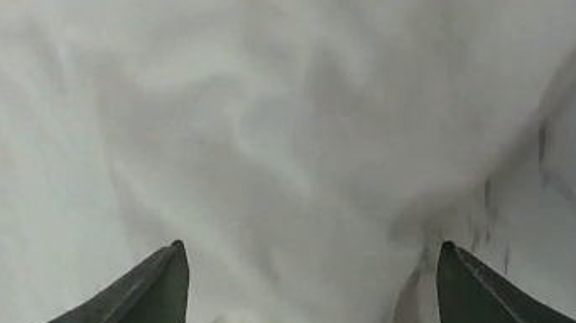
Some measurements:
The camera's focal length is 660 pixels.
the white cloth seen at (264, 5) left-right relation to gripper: Left.
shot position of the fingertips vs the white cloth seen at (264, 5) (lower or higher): Lower.
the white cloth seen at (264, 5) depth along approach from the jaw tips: 8.1 cm.
